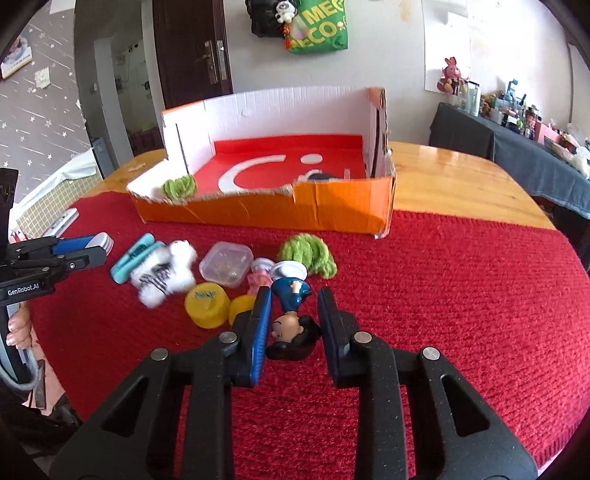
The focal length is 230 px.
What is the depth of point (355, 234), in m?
0.189
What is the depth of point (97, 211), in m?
0.288
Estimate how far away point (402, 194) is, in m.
0.244
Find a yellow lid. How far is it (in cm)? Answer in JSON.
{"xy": [205, 302], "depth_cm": 13.2}
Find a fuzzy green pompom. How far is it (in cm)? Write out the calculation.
Location: (308, 249)
Edges: (284, 243), (335, 264)
Size in pixels = √((335 - 284)² + (264 - 243)²) = 55 px
Real size ≈ 3.7 cm
Distance from the camera = focal length · real size / size in pixels = 230 · 3.7 / 55 = 15.5 cm
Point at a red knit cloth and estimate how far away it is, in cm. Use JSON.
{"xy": [447, 262], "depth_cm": 15.2}
